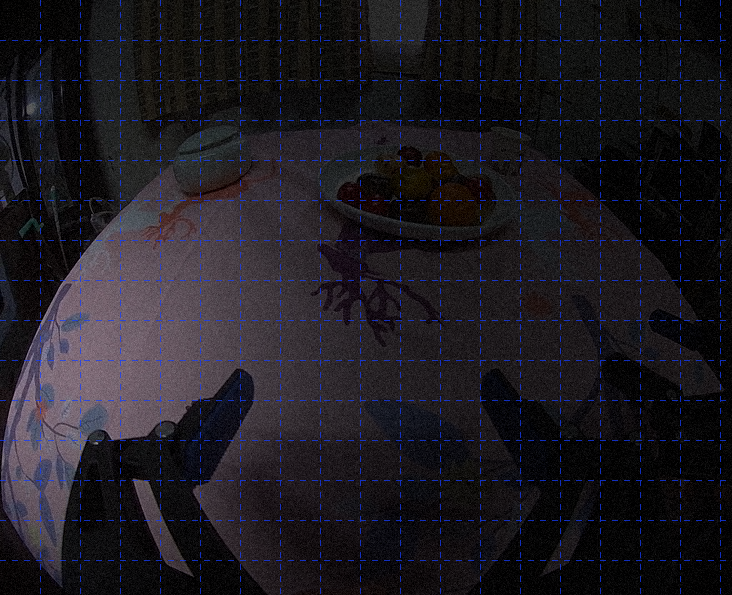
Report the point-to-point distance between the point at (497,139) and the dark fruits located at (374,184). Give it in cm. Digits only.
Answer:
25.9
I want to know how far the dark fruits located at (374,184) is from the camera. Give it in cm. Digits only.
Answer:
29.4
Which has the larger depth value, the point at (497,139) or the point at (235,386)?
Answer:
point at (497,139)
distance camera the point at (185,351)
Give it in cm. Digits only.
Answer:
18.5
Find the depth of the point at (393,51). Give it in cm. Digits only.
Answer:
75.0
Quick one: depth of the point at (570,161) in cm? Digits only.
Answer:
100.4
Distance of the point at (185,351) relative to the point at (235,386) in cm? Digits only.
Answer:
13.3
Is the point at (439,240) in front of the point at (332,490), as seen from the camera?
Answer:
Nope
